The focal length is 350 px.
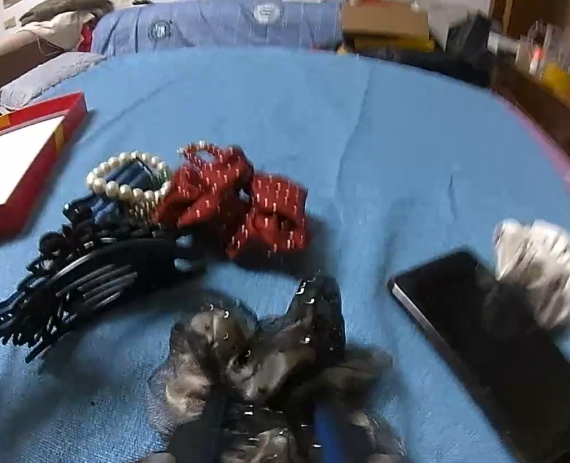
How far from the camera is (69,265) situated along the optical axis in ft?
0.46

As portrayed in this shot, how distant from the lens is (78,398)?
12.5 cm

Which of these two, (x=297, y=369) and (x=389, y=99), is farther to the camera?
(x=389, y=99)

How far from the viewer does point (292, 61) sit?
56.6cm

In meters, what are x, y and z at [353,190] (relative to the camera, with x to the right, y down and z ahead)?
(0.052, -0.033, 0.259)

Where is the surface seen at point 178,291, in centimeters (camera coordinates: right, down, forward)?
(-5.7, 3.1, 17.7)

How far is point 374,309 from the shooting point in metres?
0.17

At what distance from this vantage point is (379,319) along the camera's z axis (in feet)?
0.56

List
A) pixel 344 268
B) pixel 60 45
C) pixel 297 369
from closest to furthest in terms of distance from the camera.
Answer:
pixel 297 369, pixel 344 268, pixel 60 45

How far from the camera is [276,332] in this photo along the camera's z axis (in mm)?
116

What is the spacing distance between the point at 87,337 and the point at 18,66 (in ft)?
6.75

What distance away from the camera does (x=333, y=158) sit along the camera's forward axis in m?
0.29

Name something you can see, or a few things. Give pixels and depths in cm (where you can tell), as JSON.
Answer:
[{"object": "black phone", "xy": [498, 363], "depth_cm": 14.3}, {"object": "grey-black mesh scrunchie", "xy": [256, 363]}, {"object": "red dotted scrunchie", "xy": [239, 200], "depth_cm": 19.5}, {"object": "white scrunchie", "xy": [548, 267], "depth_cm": 15.2}, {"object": "pearl bracelet", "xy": [127, 183]}]

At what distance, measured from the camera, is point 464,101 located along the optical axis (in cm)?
49.4

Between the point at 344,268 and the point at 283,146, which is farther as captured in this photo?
the point at 283,146

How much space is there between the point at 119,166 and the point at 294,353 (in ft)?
0.65

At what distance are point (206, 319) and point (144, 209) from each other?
118mm

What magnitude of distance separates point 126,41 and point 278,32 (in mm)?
870
